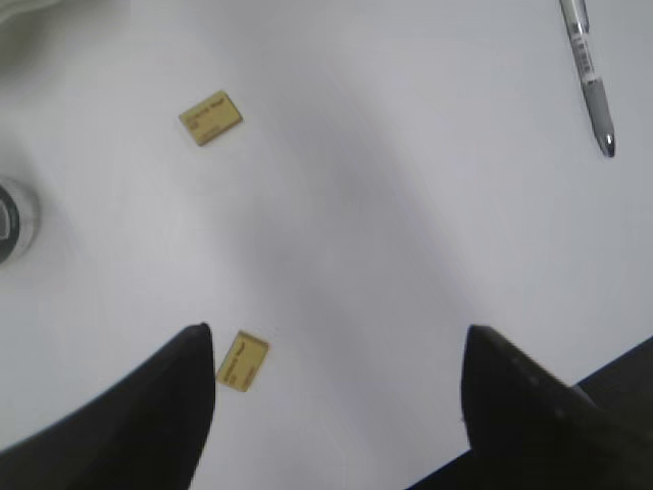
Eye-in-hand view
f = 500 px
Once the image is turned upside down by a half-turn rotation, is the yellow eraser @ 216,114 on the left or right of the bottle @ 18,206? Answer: left
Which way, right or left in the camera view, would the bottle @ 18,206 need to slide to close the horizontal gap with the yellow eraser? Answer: right
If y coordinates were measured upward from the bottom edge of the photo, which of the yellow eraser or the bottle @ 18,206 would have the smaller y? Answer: the bottle
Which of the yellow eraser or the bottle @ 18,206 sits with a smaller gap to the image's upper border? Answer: the yellow eraser
